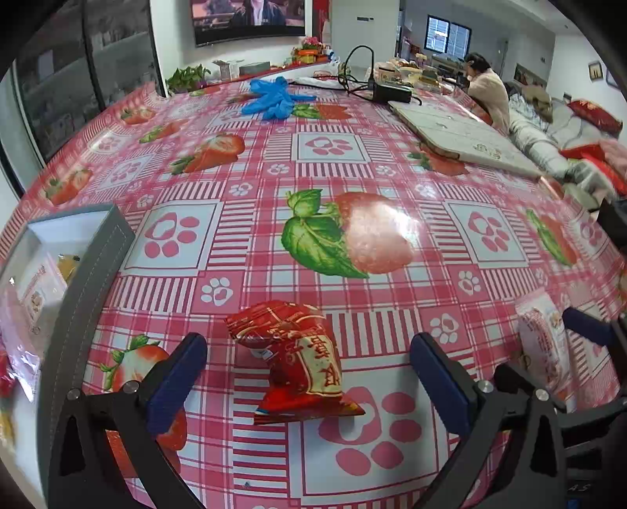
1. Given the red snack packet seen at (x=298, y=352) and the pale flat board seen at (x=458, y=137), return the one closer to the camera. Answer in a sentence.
Looking at the red snack packet seen at (x=298, y=352) and the pale flat board seen at (x=458, y=137), what sits nearer the lens is the red snack packet.
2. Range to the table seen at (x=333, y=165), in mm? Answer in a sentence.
The distance from the camera to the table seen at (x=333, y=165) is 199 millimetres.
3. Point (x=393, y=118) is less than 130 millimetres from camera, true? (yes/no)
No.
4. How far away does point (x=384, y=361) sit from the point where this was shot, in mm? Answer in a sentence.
The depth of point (x=384, y=361) is 105 millimetres.
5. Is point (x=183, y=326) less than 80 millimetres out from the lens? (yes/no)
No.
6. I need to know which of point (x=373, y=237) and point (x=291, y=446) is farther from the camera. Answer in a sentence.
Between point (x=373, y=237) and point (x=291, y=446), the one lying at greater depth is point (x=373, y=237).
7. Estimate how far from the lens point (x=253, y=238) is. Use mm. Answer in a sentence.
The estimated depth of point (x=253, y=238) from the camera is 148 millimetres.
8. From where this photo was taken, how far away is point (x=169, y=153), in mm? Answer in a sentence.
The range from the camera to point (x=169, y=153) is 230 millimetres.
